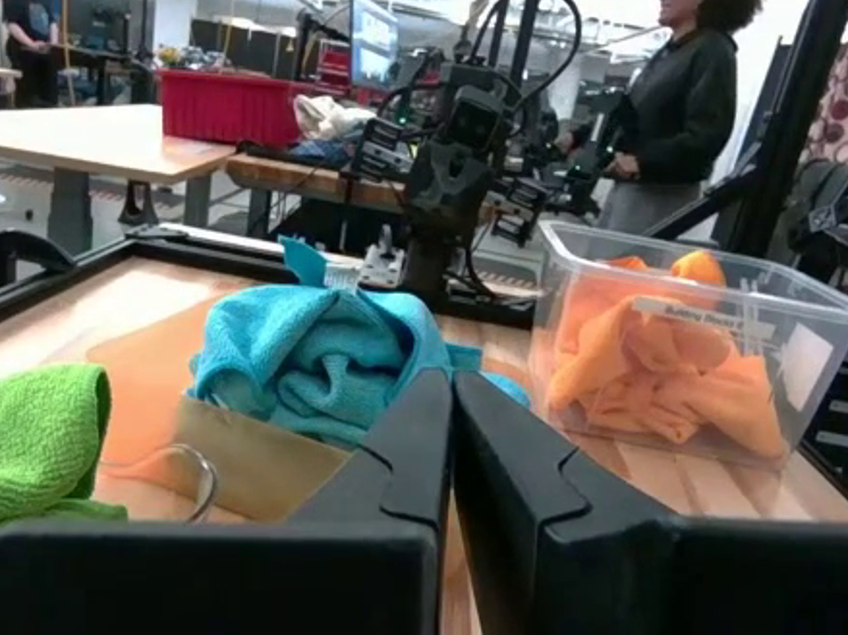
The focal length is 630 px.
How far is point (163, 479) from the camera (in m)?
0.370
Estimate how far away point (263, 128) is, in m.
2.018
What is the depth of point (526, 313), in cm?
77.1
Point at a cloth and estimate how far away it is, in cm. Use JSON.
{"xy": [657, 377], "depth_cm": 51.9}
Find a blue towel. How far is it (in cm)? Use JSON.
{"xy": [313, 354], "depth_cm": 35.1}
